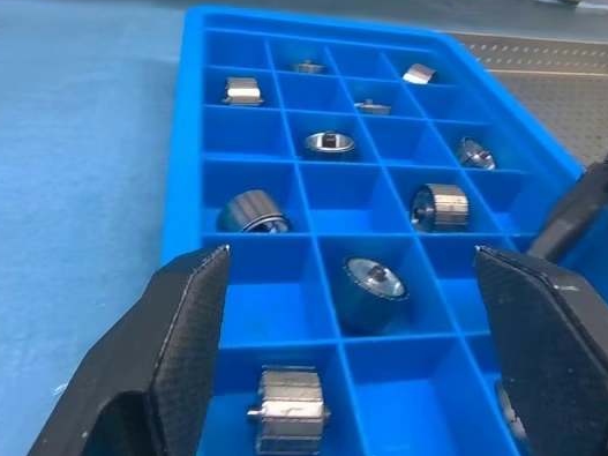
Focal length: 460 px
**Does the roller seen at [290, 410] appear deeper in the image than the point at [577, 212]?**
no

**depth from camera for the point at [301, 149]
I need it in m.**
It's roughly 0.299 metres from the lens.

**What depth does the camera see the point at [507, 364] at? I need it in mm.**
Roughly 90 millimetres from the viewpoint.

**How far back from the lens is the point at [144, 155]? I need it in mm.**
I'd say 286 millimetres.

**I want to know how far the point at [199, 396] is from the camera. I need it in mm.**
It's about 79 millimetres away.

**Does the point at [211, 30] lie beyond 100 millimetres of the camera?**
yes

